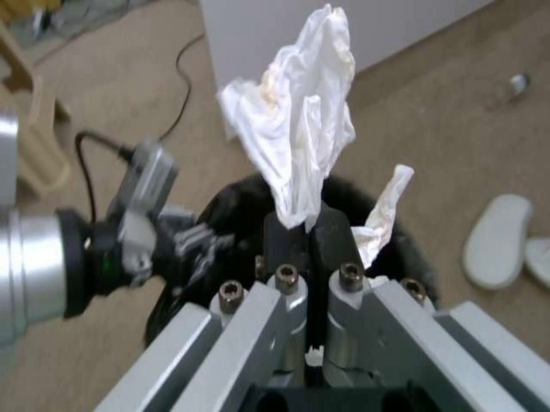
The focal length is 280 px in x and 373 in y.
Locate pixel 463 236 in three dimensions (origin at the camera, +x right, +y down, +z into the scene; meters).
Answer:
(0.486, 0.056, 0.722)

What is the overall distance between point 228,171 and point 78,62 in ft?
3.402

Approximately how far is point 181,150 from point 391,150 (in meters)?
0.701

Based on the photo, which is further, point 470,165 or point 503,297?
point 470,165

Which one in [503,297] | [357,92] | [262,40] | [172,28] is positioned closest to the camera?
[503,297]

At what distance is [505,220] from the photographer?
69.2cm

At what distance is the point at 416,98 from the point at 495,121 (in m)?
0.248

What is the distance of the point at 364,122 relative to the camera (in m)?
0.971

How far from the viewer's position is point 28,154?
2.802ft

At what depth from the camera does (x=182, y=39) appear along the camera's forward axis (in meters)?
1.391

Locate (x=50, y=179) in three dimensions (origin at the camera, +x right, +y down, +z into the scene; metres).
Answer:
(-0.741, -0.068, 0.913)

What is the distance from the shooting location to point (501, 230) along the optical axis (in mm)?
679

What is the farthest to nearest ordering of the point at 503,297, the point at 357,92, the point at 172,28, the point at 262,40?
1. the point at 172,28
2. the point at 357,92
3. the point at 262,40
4. the point at 503,297

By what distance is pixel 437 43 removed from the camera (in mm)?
1173

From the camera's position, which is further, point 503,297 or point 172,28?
point 172,28

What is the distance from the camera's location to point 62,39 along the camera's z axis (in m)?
1.510

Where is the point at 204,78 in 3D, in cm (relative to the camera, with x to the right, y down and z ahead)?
(-30.3, -41.3, 118.4)

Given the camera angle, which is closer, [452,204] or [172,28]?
[452,204]

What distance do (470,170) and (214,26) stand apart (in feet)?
2.594

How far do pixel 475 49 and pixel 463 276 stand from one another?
83.7 cm

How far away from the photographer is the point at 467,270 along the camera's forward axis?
2.168 ft

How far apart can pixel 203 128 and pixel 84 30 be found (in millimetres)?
1089

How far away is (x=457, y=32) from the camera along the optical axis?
1.198 m
